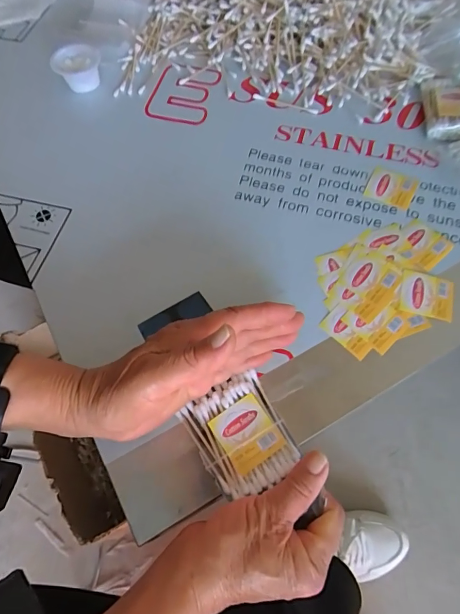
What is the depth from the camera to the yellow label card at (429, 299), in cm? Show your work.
Opposite edges: (398, 289), (453, 302)
Physical span across the line of sight ≈ 4.7 cm
Apparent span = √((453 − 398)² + (302 − 289)²) = 57 px
Focal length ≈ 390 px
Distance = focal length × physical span / apparent span = 390 × 4.7 / 57 = 32.2 cm
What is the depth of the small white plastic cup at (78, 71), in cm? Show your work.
Opposite edges: (49, 61), (100, 61)
Physical span across the line of sight ≈ 5.7 cm
Apparent span = 100 − 49 = 51 px
Distance = focal length × physical span / apparent span = 390 × 5.7 / 51 = 43.6 cm
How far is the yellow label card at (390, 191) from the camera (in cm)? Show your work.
Opposite edges: (367, 181), (414, 196)
Physical span across the line of sight ≈ 4.7 cm
Apparent span = √((414 − 367)² + (196 − 181)²) = 49 px
Distance = focal length × physical span / apparent span = 390 × 4.7 / 49 = 37.4 cm
